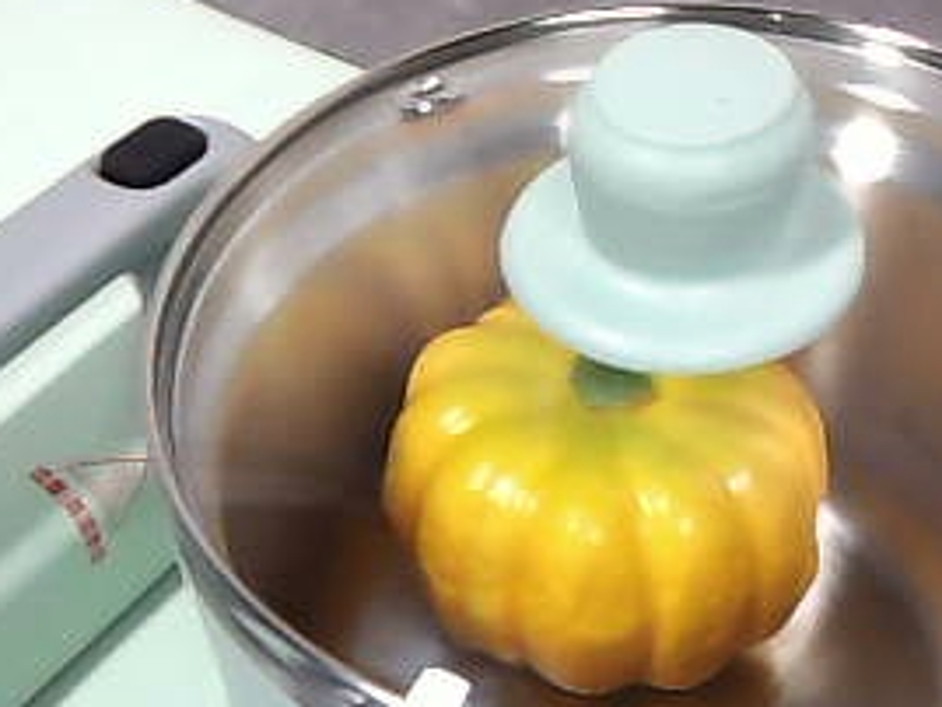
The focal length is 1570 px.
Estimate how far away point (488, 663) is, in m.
0.298
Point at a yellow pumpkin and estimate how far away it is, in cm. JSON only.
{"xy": [607, 523], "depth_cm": 26.7}
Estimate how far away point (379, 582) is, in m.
0.294
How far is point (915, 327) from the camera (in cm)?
27.6
